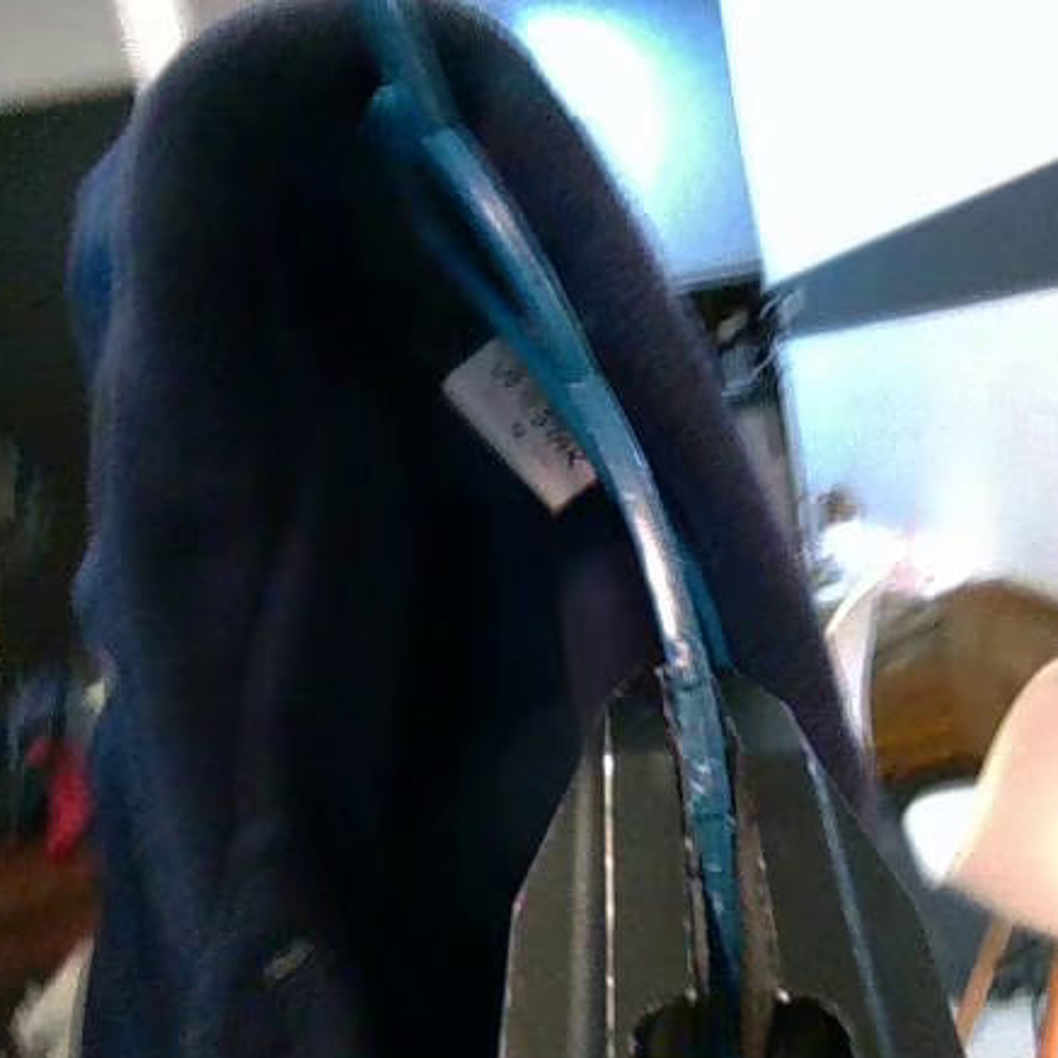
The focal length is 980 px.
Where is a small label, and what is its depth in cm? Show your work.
Pixel: (490, 388)
Edges: (467, 362), (581, 490)
Span in the image = √((581 - 467)² + (490 - 362)²) = 171 px
Real span ≈ 2.1 cm
Depth = focal length × real span / span in the image = 980 × 2.1 / 171 = 12.0 cm
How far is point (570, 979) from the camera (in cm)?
6.6
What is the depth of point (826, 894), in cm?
7.1
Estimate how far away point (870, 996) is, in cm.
6.4
